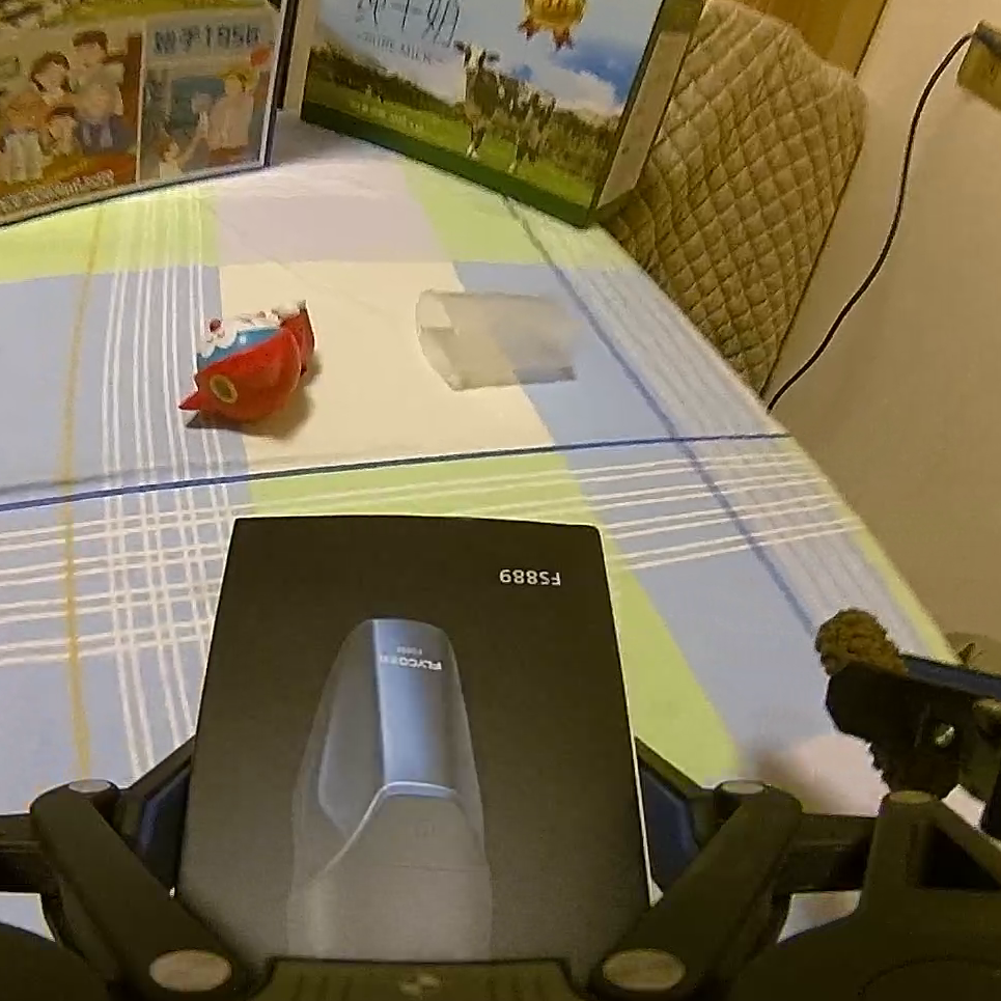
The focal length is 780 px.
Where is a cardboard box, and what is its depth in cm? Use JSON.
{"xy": [413, 768], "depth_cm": 12.1}
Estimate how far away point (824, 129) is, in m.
0.712
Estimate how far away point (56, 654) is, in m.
0.245
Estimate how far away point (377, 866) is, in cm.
11.3
